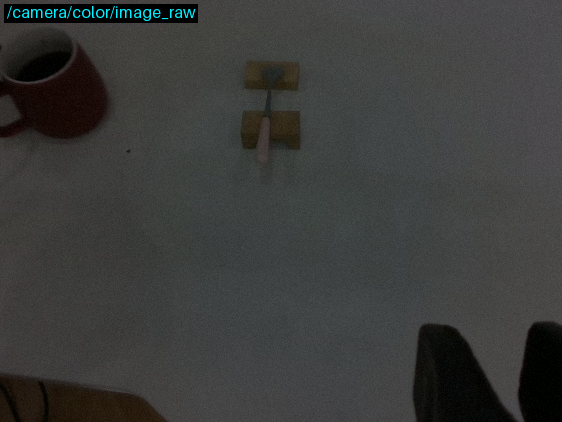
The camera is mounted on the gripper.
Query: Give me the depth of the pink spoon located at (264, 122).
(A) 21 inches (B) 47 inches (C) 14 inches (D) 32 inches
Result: A
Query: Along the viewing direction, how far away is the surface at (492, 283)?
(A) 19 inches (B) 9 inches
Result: A
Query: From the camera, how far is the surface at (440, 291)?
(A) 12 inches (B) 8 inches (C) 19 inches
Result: C
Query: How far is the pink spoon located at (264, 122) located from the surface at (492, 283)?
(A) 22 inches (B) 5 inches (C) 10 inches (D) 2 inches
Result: C
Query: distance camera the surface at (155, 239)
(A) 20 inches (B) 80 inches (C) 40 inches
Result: A
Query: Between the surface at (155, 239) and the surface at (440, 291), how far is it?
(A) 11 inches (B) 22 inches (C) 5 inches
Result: A
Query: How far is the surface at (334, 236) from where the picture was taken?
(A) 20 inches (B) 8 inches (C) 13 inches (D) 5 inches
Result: A
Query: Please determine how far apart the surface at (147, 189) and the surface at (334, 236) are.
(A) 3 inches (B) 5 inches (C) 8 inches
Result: C
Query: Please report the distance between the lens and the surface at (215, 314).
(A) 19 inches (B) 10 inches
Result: A
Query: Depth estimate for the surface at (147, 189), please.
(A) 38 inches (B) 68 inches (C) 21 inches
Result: C
